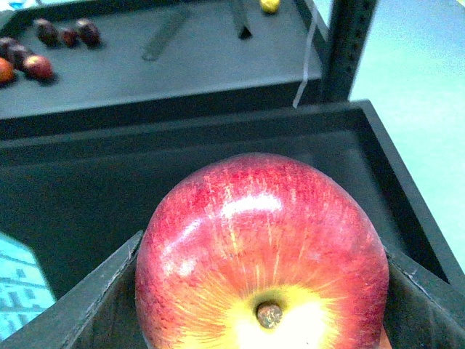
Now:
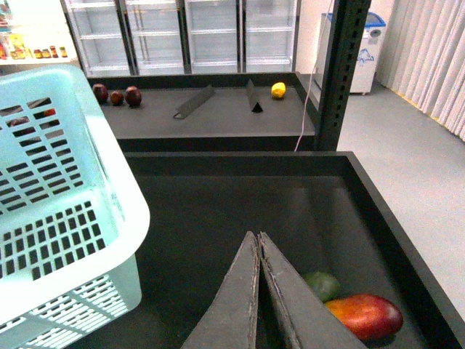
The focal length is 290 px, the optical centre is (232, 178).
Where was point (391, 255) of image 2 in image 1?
[420, 258]
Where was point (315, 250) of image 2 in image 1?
hidden
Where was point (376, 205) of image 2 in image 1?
[402, 189]
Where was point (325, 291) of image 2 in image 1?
hidden
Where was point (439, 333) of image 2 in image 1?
out of view
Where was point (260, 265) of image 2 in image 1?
on the gripper
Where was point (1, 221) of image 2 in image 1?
out of view
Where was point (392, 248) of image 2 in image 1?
[422, 251]
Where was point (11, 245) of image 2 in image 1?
out of view
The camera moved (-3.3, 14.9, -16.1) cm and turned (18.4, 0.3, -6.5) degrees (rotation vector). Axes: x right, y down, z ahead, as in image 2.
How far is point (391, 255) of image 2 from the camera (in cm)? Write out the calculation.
Match in image 1: (420, 258)
Lens distortion: small
With the camera's turn undone = (420, 258) rotated by (-18.4, -0.3, 6.5) degrees = (433, 398)
Disparity in y = 398 - 255 = 143 px
Pixels from centre = 398 - 178 = 220 px
Depth = (focal length · move down - pixels from centre · move ahead) / disparity = (290 · 14.9 - 220 · (-16.1)) / 143 = (4321 - (-3542)) / 143 = 7863 / 143 = 55.0 cm
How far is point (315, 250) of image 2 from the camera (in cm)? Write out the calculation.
Match in image 1: hidden, so can't triangulate
Depth ≈ 61.4 cm
